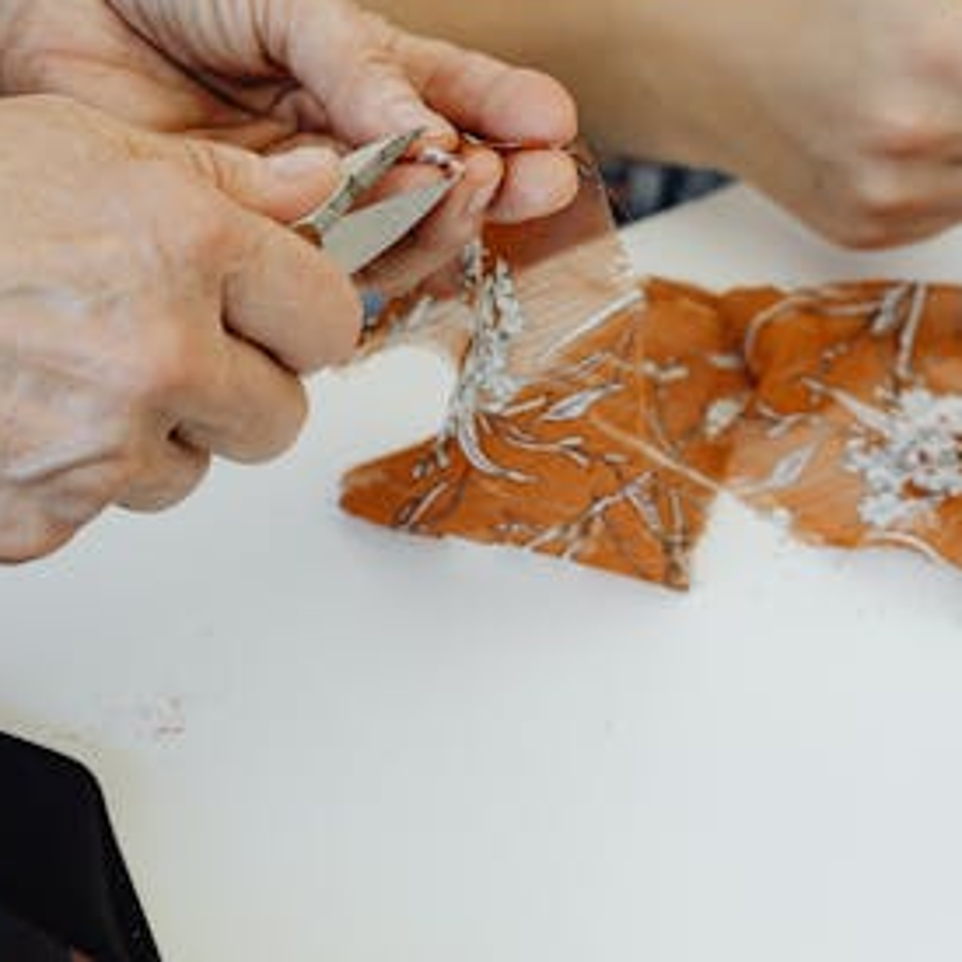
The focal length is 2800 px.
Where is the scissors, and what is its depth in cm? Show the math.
Pixel: (376, 218)
Opposite edges: (323, 250), (421, 134)
Apparent size = √((421 − 323)² + (250 − 134)²) = 152 px
Physical size ≈ 3.1 cm
Depth = focal length × physical size ÷ apparent size = 2800 × 3.1 ÷ 152 = 57.1 cm
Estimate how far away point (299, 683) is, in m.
0.59
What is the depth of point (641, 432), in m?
0.65
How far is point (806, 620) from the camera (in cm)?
61.3
